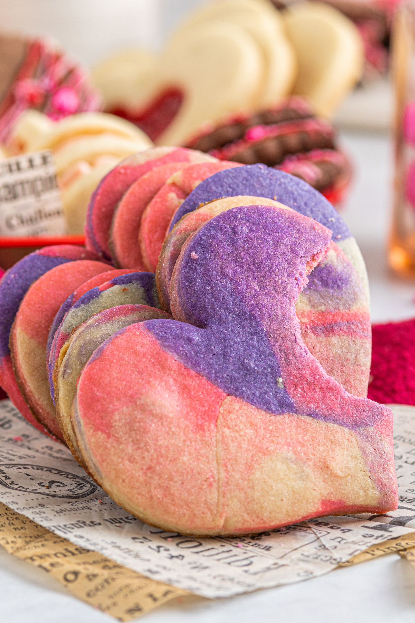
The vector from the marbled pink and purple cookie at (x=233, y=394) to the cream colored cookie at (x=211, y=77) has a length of 29 cm.
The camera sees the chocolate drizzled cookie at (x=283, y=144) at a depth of 39 cm.
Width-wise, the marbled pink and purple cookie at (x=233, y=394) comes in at 6 cm.
